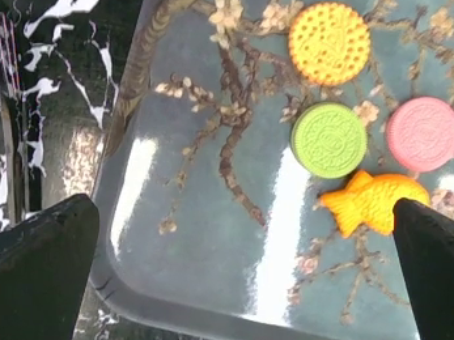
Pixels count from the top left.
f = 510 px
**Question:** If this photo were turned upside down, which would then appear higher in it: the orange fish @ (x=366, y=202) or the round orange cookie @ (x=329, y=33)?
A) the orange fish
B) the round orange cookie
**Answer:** A

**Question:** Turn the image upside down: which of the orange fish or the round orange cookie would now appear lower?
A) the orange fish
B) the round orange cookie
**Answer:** B

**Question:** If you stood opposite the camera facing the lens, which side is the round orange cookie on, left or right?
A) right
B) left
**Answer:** B

